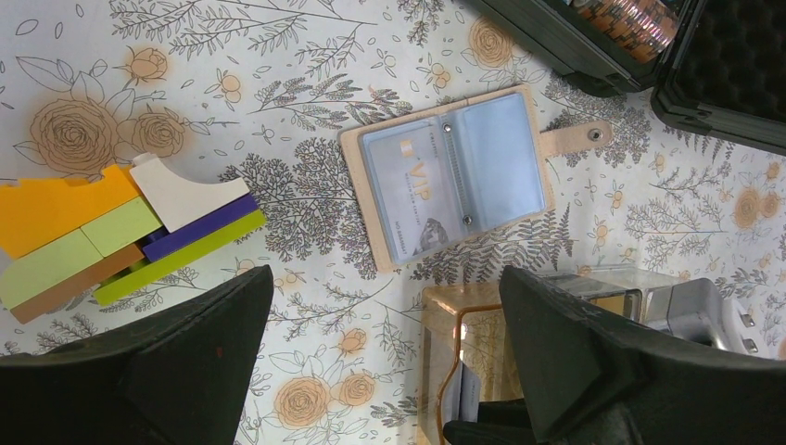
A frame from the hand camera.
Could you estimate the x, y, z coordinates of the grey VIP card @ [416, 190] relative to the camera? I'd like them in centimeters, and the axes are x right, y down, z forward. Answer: (1.6, -2.6, 28.6)
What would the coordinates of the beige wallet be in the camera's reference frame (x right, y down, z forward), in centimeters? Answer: (13.7, -6.9, 32.2)
